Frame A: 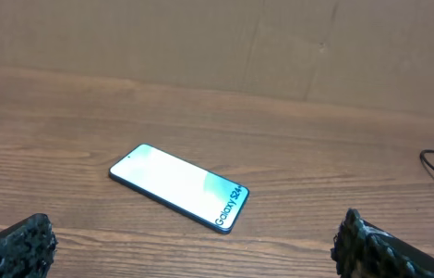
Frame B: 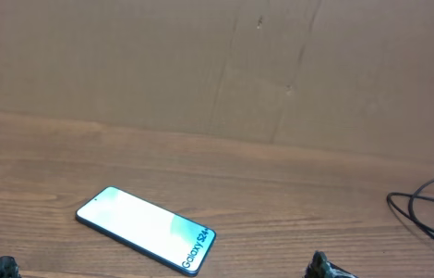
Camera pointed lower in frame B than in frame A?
No.
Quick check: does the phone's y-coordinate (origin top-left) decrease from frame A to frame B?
No.
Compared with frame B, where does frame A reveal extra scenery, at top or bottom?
Bottom.
